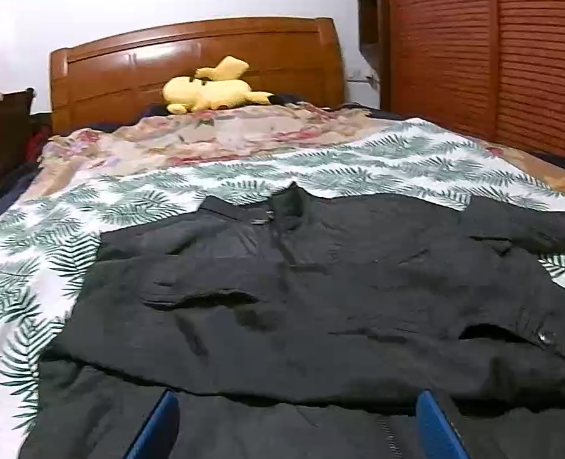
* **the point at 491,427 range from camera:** 0.194 meters
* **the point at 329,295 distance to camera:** 0.359 meters
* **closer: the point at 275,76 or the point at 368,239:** The point at 368,239
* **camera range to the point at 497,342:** 0.260 meters
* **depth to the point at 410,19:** 1.409 meters
